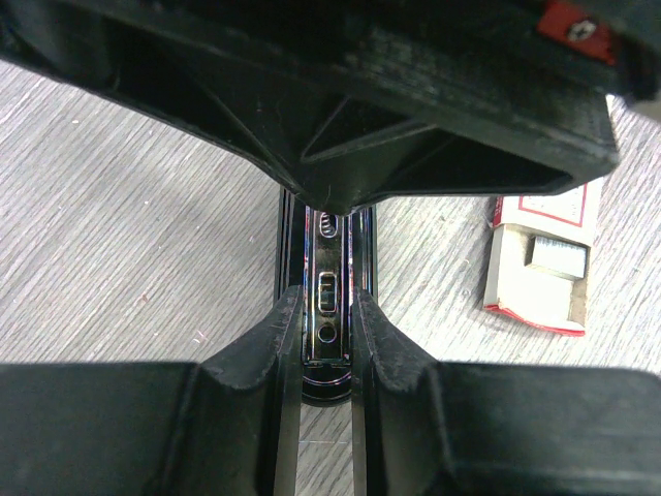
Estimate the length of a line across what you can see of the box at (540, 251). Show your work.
Physical size ≈ 3.9 cm
Edges: (492, 246), (590, 257)
Size in pixels = √((590 - 492)² + (257 - 246)²) = 99 px
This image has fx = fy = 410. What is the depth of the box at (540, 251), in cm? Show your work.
Distance = focal length × physical size / size in pixels = 410 × 3.9 / 99 = 16.2 cm
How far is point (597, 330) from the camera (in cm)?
15.9
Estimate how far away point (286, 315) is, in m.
0.111
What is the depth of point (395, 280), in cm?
16.5
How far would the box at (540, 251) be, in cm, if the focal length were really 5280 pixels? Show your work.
Distance = focal length × physical size / size in pixels = 5280 × 3.9 / 99 = 208.0 cm
